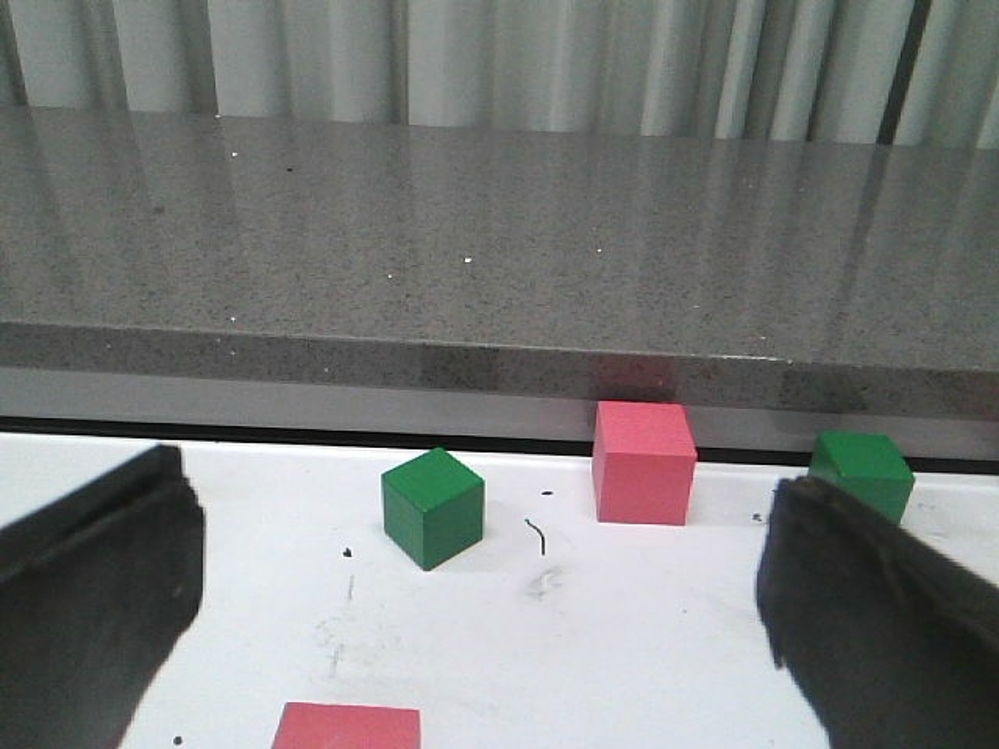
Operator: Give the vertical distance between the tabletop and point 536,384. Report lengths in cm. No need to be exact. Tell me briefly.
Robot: Relative to the tabletop, the height of point 536,384 is 6 centimetres.
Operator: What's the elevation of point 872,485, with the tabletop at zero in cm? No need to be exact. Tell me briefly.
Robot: Measured up from the tabletop, point 872,485 is at 4 centimetres.
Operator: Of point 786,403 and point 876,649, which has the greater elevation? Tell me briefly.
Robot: Of point 786,403 and point 876,649, point 876,649 is higher.
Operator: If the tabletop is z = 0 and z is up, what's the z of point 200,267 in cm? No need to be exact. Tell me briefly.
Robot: Measured up from the tabletop, point 200,267 is at 10 centimetres.
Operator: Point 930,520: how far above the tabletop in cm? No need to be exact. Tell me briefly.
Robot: Relative to the tabletop, the height of point 930,520 is 0 centimetres.
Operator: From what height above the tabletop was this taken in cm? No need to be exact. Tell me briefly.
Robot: The lens's height over the tabletop is 37 centimetres.
